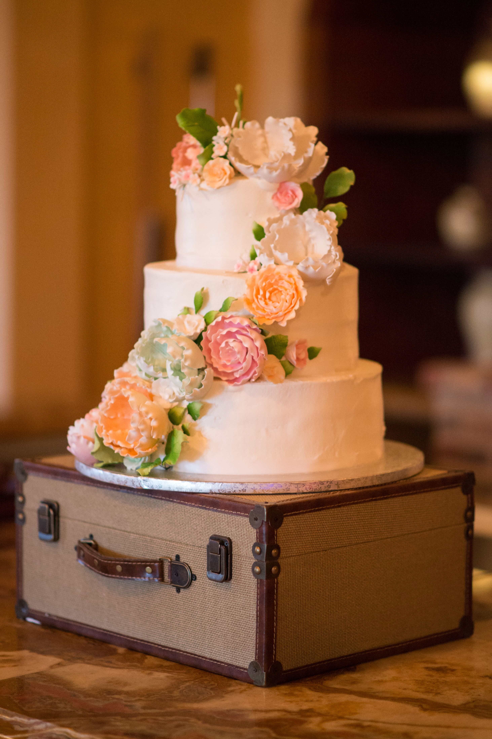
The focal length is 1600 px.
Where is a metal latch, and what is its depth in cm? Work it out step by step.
Pixel: (219, 559)
Endpoints: (219, 536), (219, 582)
Size in the image = 582 − 536 = 46 px
True size ≈ 4.4 cm
Depth = focal length × true size / size in the image = 1600 × 4.4 / 46 = 153.0 cm
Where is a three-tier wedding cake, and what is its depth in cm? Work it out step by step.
Pixel: (245, 319)
Endpoints: (224, 473), (272, 118)
Size in the image = √((272 − 224)² + (473 − 118)²) = 358 px
True size ≈ 36.4 cm
Depth = focal length × true size / size in the image = 1600 × 36.4 / 358 = 162.7 cm
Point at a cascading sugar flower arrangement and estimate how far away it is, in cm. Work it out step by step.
Pixel: (241, 321)
Endpoints: (135, 469), (309, 126)
Size in the image = √((309 − 135)² + (469 − 126)²) = 385 px
True size ≈ 38.7 cm
Depth = focal length × true size / size in the image = 1600 × 38.7 / 385 = 160.8 cm
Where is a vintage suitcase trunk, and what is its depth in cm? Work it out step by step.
Pixel: (249, 571)
Endpoints: (20, 560), (470, 578)
Size in the image = √((470 − 20)² + (578 − 560)²) = 450 px
True size ≈ 45.6 cm
Depth = focal length × true size / size in the image = 1600 × 45.6 / 450 = 162.1 cm
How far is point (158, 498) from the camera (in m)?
1.614
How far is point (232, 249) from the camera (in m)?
1.669
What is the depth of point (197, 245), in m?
1.694
